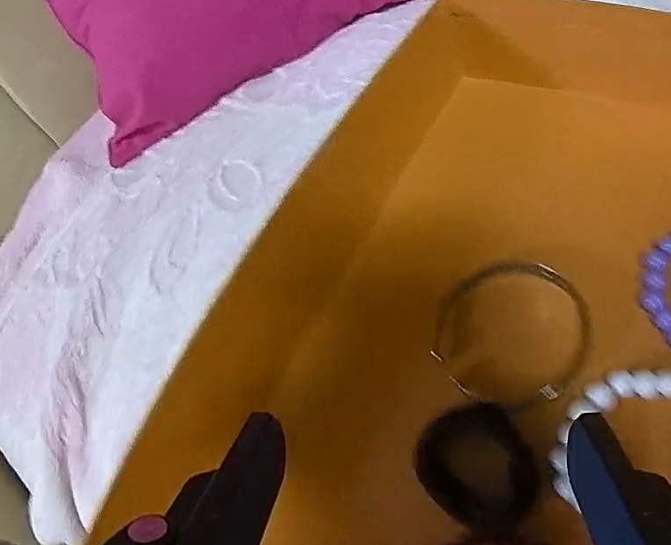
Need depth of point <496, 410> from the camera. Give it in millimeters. 187 millimeters
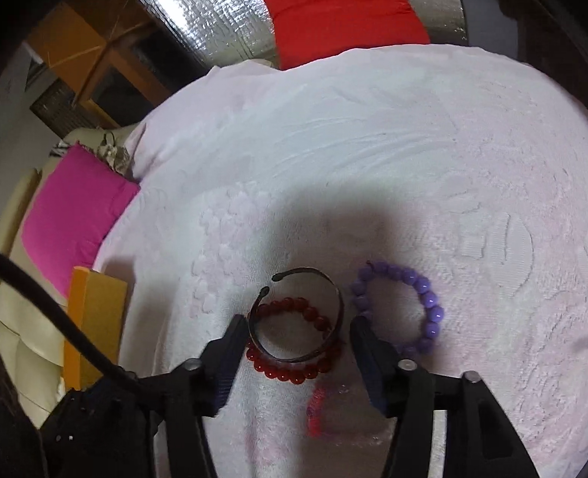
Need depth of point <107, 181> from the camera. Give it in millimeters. 445 millimeters
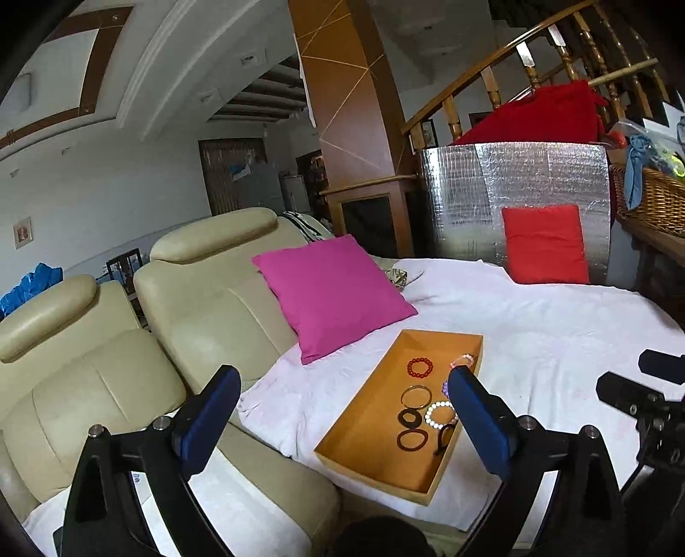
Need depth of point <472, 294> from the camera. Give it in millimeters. 825 millimeters
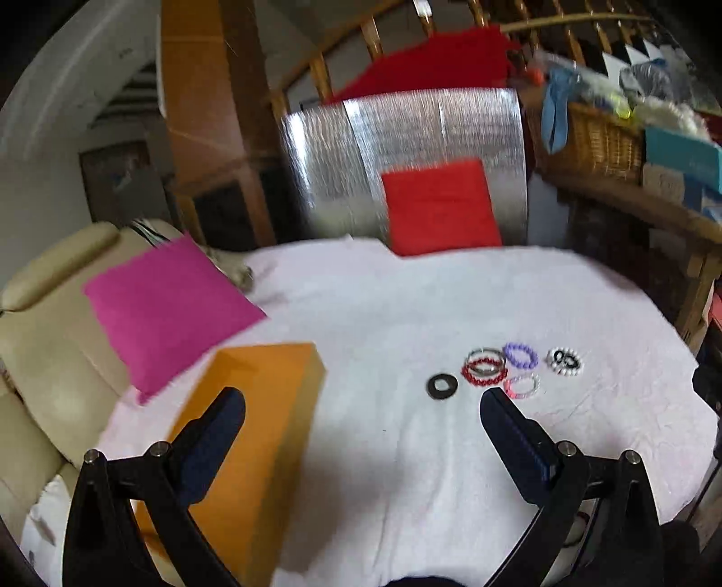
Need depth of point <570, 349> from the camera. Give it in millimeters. 364 millimeters
